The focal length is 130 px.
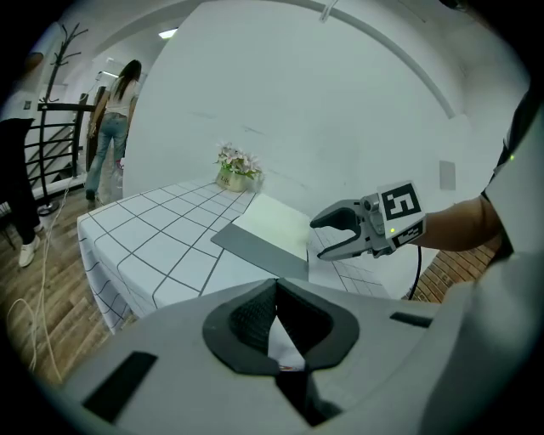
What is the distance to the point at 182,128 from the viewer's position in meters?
0.58

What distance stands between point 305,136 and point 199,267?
69.3 centimetres

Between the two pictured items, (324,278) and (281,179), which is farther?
(281,179)

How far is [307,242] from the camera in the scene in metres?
0.41

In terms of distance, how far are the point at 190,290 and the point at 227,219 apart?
0.21 m

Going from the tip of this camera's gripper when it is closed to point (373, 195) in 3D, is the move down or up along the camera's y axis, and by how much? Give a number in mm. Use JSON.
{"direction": "up", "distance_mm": 87}

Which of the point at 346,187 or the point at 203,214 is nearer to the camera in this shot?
the point at 203,214

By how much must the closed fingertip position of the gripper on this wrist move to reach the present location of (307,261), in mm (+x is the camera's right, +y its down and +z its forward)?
(80, 64, 203)

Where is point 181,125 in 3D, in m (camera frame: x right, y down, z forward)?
(-0.542, -0.537, 0.570)

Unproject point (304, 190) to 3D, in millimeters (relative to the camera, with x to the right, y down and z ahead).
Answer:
(172, -136, 678)

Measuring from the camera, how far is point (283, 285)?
0.10 m

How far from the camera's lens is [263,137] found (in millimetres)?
595

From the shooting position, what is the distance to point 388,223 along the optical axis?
0.15 m

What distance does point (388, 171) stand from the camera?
602mm

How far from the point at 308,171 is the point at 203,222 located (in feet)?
1.86

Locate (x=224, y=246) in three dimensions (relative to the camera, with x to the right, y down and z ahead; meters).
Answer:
(-0.094, 0.061, 0.237)

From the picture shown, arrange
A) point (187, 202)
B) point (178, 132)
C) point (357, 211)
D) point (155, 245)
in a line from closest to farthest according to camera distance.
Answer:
point (155, 245) < point (357, 211) < point (187, 202) < point (178, 132)

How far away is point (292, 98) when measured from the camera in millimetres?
514

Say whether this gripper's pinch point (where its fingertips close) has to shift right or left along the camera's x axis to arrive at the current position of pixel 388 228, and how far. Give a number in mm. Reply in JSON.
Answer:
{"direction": "right", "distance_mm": 156}

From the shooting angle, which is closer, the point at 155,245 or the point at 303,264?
the point at 155,245

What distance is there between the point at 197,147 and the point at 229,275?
2.417 ft

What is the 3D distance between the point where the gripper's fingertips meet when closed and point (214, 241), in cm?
17.7

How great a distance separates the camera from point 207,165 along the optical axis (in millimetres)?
648

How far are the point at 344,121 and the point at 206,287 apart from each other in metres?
0.85

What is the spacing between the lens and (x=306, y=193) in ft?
2.24

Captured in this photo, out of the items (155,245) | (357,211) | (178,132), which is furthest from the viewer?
(178,132)

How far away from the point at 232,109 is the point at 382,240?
2.658 feet
